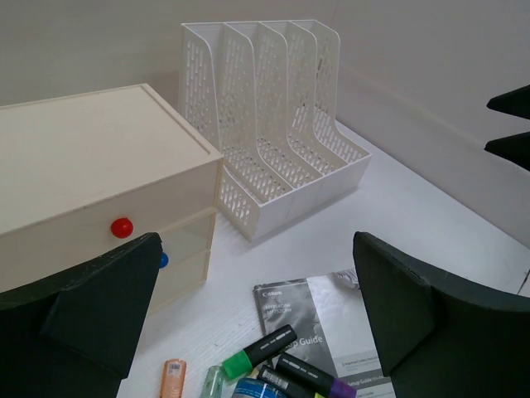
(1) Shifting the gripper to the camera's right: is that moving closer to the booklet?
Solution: yes
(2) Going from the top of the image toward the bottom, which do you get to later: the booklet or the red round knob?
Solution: the booklet
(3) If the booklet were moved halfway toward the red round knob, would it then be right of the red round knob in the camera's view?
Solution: yes
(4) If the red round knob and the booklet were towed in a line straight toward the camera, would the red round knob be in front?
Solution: yes
